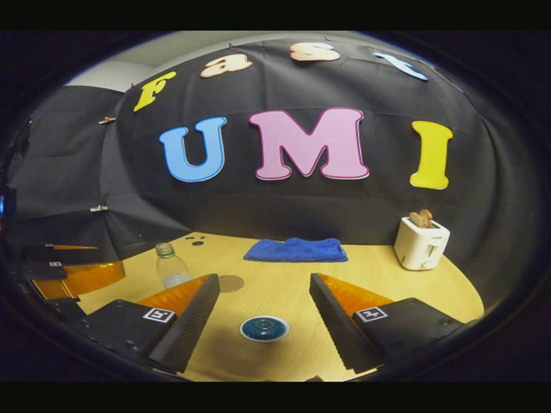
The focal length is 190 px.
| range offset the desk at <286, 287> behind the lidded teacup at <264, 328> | 191 millimeters |
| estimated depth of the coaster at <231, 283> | 479 millimeters |
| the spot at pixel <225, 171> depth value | 673 millimeters |
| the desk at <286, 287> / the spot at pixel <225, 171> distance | 509 millimeters |
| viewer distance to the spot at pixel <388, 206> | 574 millimeters |
